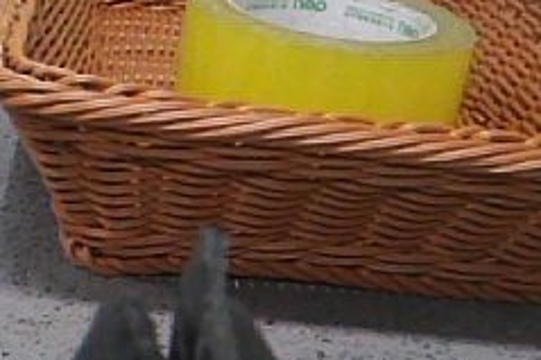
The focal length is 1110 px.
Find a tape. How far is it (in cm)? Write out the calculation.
Position in the image: (304, 41)
Endpoints: (183, 29), (469, 61)
Apparent span = √((469 − 183)² + (61 − 29)²) = 288 px
Physical span ≈ 10.4 cm
Depth = focal length × physical span / apparent span = 1110 × 10.4 / 288 = 40.1 cm
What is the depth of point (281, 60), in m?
0.380
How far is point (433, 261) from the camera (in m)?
0.335
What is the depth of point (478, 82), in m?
0.510
